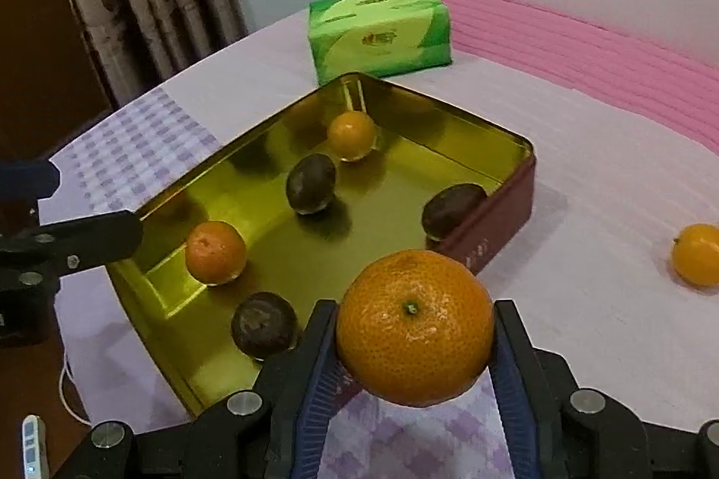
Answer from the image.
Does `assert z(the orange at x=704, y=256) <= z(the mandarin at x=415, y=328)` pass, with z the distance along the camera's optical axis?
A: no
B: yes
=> A
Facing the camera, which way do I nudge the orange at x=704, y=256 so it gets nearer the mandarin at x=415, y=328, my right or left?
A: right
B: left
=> A
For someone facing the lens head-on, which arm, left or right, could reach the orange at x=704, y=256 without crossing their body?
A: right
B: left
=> B
